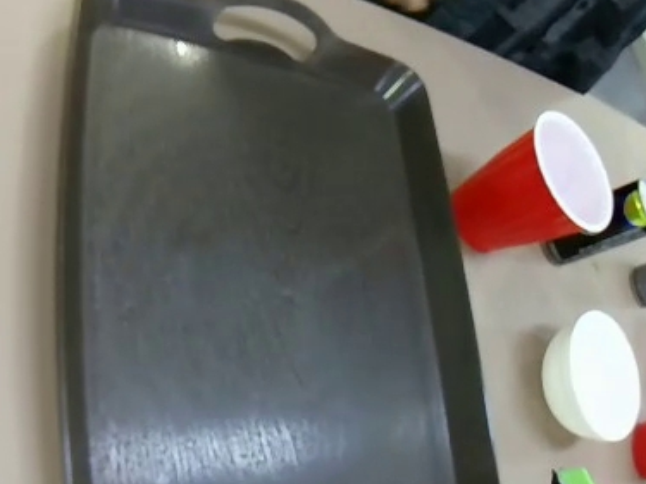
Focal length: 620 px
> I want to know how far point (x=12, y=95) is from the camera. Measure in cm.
Approximately 32.4 cm.
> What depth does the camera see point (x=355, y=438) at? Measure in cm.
I'd say 38.6 cm.
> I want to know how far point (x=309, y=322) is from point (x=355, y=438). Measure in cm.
It comes to 8.0 cm.
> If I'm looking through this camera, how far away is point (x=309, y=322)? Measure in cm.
I'd estimate 39.4 cm.
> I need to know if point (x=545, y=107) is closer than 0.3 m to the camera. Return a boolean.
false
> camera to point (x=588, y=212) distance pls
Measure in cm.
Close to 43.9 cm.
